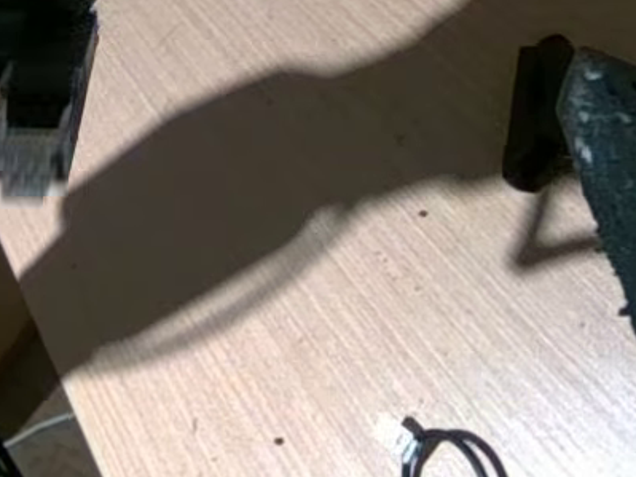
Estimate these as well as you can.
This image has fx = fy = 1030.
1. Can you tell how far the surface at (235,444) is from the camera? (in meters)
Its depth is about 0.480 m.
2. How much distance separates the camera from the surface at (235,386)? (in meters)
Its depth is about 0.488 m.
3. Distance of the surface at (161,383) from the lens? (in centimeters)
It's about 51.6 cm away.
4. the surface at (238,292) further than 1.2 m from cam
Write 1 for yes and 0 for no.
0
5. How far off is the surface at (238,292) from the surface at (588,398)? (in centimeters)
Roughly 17.3 cm.
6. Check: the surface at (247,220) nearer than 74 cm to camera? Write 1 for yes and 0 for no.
1
